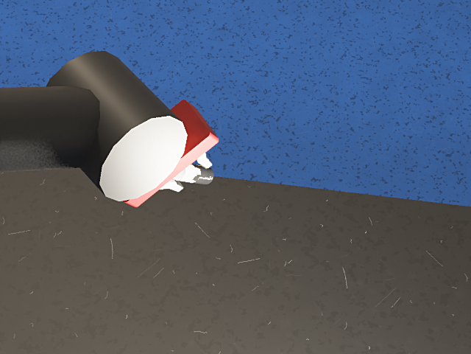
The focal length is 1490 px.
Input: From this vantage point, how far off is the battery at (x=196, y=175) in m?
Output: roughly 1.44 meters
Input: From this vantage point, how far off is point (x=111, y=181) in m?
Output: roughly 1.21 meters
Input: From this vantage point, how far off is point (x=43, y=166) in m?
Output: roughly 1.19 meters
